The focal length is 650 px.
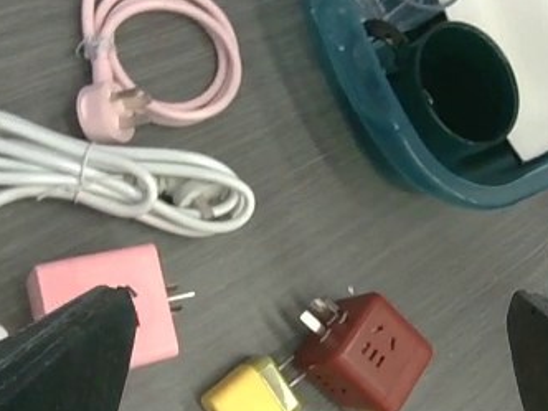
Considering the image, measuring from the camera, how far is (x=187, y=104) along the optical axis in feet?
1.396

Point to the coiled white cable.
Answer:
(86, 169)

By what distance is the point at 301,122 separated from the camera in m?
0.466

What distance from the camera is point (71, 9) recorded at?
0.416 m

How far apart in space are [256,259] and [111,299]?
293mm

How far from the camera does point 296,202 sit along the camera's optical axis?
0.450 metres

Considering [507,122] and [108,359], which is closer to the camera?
[108,359]

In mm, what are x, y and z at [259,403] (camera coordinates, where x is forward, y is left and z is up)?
(377, 8, -115)

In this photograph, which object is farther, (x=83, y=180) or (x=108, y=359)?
(x=83, y=180)

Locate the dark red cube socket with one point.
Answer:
[367, 355]

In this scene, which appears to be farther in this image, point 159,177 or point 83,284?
point 159,177

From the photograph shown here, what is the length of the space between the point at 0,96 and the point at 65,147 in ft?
0.184

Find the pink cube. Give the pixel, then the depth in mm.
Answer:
[147, 276], 336 mm

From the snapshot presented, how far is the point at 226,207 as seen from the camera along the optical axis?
15.57 inches

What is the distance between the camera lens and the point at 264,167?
0.446 m

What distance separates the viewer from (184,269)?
407 millimetres

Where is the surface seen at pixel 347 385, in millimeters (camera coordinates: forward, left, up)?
(383, -44, -108)

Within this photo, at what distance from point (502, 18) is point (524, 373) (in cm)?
42.5

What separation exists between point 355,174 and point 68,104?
0.658 ft

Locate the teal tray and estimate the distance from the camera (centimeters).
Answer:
[359,86], 40.4 centimeters

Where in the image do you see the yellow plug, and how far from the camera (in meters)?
(246,403), 0.374 meters

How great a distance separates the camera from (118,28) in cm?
42.4
